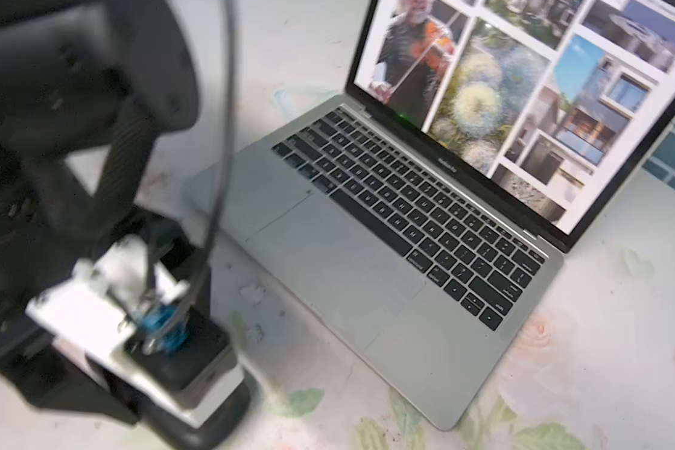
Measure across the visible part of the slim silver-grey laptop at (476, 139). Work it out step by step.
Physical size ≈ 29.9 cm
Endpoints: (356, 50), (590, 223)
Apparent size = sqrt((590 - 356)^2 + (223 - 50)^2) = 291 px
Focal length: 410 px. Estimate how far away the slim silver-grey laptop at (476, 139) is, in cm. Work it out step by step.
Distance from the camera = focal length * physical size / apparent size = 410 * 29.9 / 291 = 42.1 cm
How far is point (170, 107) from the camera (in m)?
0.14
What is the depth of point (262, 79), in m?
0.49
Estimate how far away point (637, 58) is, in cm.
32.7
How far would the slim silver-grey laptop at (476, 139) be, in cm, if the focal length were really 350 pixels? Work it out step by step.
Distance from the camera = focal length * physical size / apparent size = 350 * 29.9 / 291 = 36.0 cm
